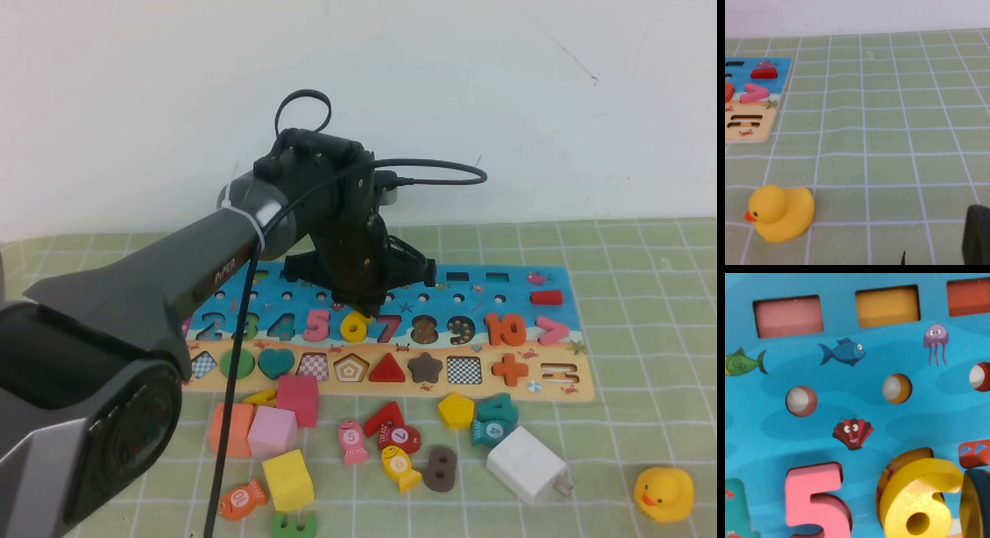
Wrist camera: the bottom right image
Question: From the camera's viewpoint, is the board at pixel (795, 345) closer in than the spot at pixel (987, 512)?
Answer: Nope.

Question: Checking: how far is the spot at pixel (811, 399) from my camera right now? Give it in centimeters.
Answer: Estimated at 14 cm.

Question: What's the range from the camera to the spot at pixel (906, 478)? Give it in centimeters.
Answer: Maybe 14 cm.

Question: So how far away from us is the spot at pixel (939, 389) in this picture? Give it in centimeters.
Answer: The spot at pixel (939, 389) sits about 15 cm away.

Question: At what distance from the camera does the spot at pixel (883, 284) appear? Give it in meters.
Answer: Its depth is about 0.14 m.

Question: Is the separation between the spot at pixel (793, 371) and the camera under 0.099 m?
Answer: Nope.

